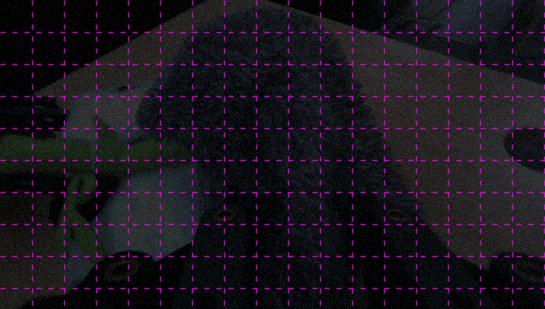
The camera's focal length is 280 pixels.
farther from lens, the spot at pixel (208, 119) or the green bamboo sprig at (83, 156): the green bamboo sprig at (83, 156)
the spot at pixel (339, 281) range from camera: 7.3 cm
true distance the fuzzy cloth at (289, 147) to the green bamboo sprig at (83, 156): 11.0 cm
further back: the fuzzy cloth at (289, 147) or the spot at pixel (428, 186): the spot at pixel (428, 186)
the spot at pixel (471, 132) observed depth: 25.4 cm
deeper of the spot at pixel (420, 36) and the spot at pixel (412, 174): the spot at pixel (420, 36)
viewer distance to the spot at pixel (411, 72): 31.6 cm
